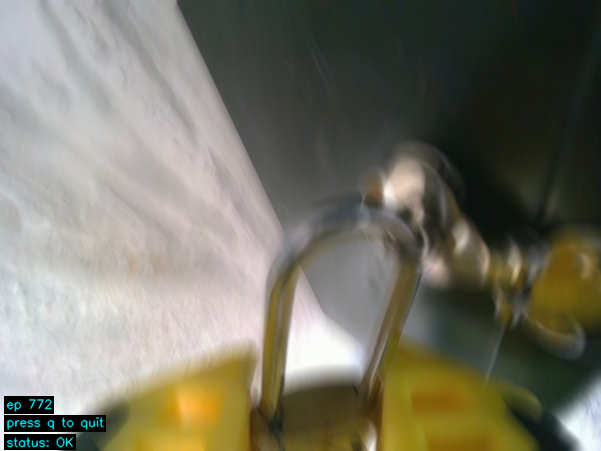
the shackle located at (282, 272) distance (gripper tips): 0.05 m
